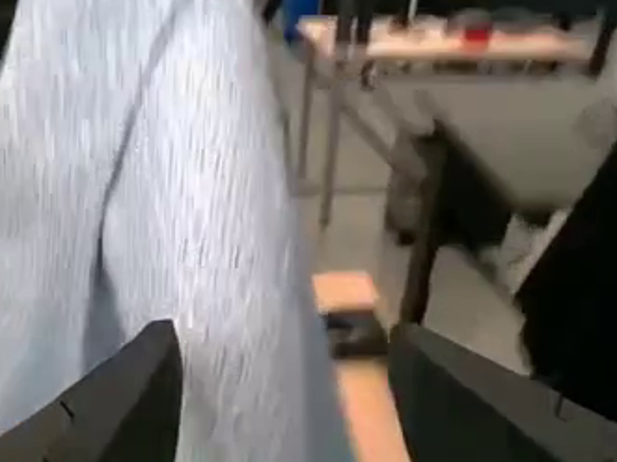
**Question:** How do pixel [522, 56] and pixel [306, 185] compare, which is closer to the camera? Tell me briefly.
**Answer:** pixel [522, 56]

**Question:** does pixel [422, 30] sit closer to the lens than pixel [479, 86] does
(Y/N)
**Answer:** N.

**Question:** checking depth order, pixel [75, 153] or pixel [530, 211] nearer the camera? Answer in a sentence.
**Answer:** Pixel [75, 153] sits closer.

**Question:** Tell me how far it is between pixel [494, 110] and pixel [75, 153]. Tell me briefly.
**Answer:** Around 90.0 cm, point to point.

**Question:** How far back from the lens is pixel [494, 110]? Tell me briefly.
**Answer:** 97.7 cm or so.

